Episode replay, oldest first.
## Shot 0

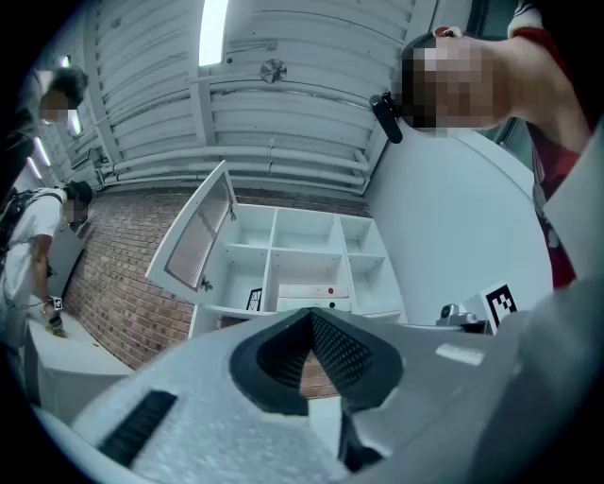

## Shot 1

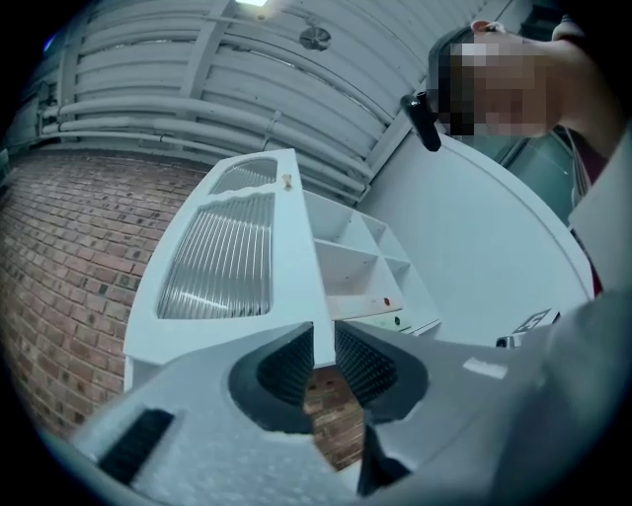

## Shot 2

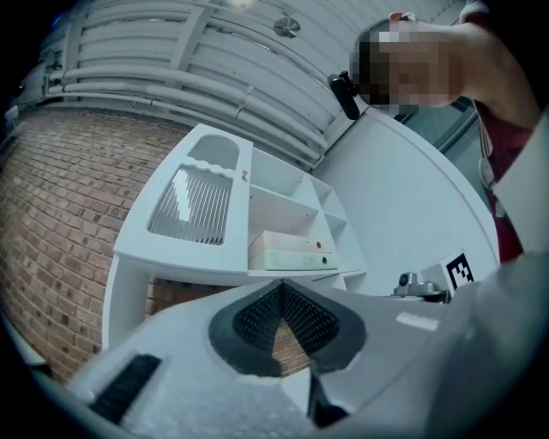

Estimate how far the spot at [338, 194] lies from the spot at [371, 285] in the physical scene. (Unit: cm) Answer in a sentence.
My estimate is 97.2 centimetres.
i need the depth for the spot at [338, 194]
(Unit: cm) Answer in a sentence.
It's 130.0 centimetres away.
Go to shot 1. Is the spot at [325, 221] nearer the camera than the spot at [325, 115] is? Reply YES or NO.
YES
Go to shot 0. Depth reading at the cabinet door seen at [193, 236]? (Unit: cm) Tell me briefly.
48.1 centimetres from the camera.
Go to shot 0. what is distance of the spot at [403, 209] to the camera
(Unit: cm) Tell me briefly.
Close to 105.6 centimetres.
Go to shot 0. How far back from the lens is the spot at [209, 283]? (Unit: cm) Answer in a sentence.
The spot at [209, 283] sits about 59.0 centimetres away.
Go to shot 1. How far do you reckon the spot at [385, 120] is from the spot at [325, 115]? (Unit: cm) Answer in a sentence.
It's about 65.0 centimetres.
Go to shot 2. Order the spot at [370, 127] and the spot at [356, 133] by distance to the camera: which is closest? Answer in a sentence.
The nearer one is the spot at [370, 127].
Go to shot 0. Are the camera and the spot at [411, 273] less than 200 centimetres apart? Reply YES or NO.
YES
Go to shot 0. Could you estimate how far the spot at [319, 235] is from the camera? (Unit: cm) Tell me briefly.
Maybe 112.3 centimetres.
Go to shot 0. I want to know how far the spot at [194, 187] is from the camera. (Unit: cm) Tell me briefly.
Depth: 141.1 centimetres.
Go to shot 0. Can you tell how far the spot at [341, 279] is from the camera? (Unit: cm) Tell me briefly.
76.6 centimetres from the camera.
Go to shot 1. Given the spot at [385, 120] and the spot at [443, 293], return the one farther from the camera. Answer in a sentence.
That's the spot at [385, 120].
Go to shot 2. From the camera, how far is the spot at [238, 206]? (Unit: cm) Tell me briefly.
Looks like 37.2 centimetres.
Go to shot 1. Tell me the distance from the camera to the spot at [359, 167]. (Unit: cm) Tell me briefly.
Roughly 120.9 centimetres.
